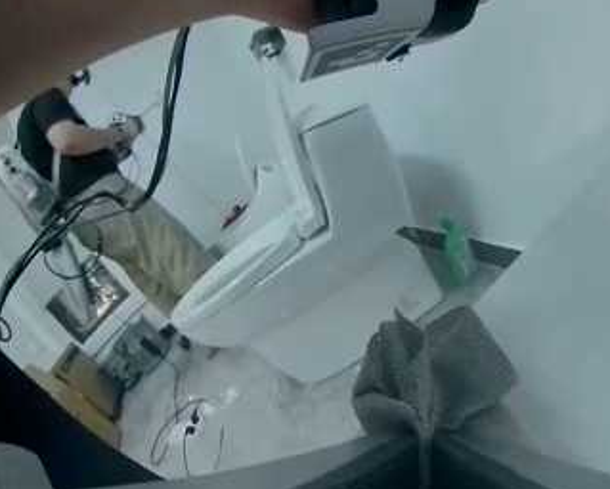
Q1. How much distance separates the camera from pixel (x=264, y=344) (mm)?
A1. 884 mm

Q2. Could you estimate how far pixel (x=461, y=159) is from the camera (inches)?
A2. 28.5 in

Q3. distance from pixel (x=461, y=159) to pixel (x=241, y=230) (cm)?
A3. 141.0 cm

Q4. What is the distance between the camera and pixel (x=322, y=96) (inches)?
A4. 49.6 in

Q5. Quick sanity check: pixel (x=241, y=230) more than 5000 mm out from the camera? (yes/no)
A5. no

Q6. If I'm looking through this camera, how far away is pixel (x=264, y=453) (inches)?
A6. 31.7 in

